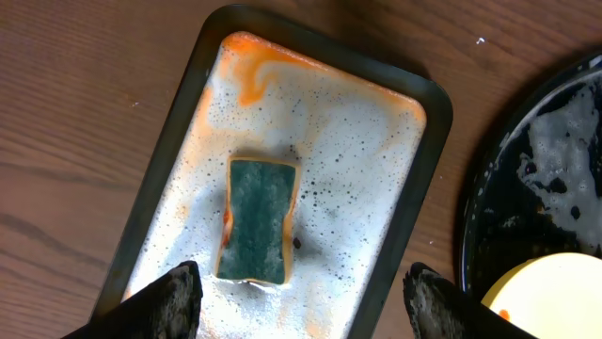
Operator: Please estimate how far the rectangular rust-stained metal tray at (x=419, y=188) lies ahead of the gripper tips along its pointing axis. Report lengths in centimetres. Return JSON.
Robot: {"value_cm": 15.0}
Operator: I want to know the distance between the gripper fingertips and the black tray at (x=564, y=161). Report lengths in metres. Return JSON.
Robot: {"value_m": 0.279}
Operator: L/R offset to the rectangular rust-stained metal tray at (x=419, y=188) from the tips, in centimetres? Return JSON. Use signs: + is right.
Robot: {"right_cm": 9.7}
